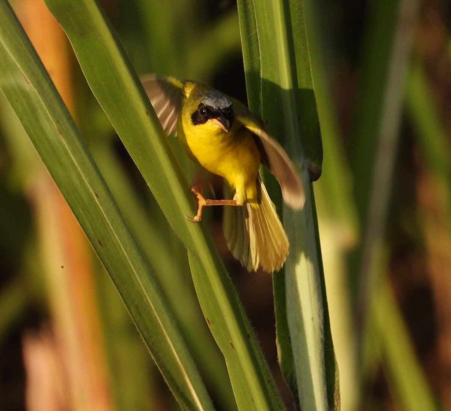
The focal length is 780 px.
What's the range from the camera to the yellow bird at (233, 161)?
It's roughly 32.1 cm from the lens.
